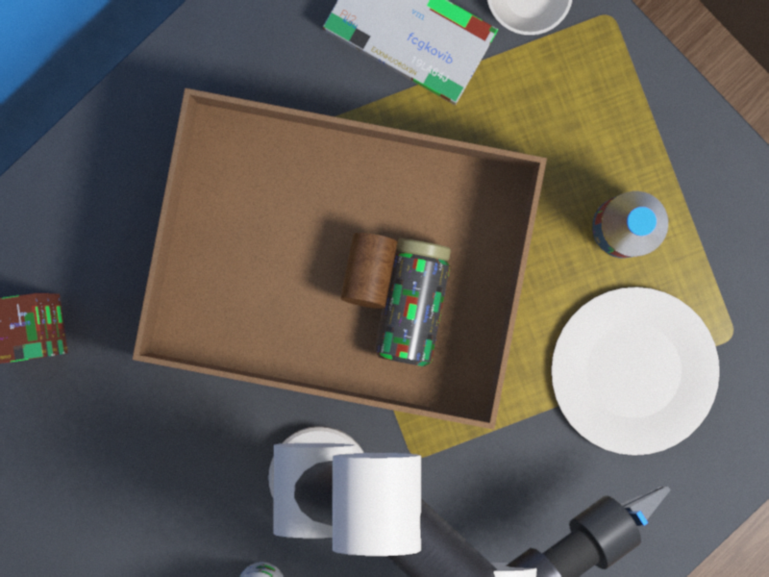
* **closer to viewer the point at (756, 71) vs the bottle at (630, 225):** the bottle at (630, 225)
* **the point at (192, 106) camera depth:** 2.62m
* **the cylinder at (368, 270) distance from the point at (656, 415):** 0.37m
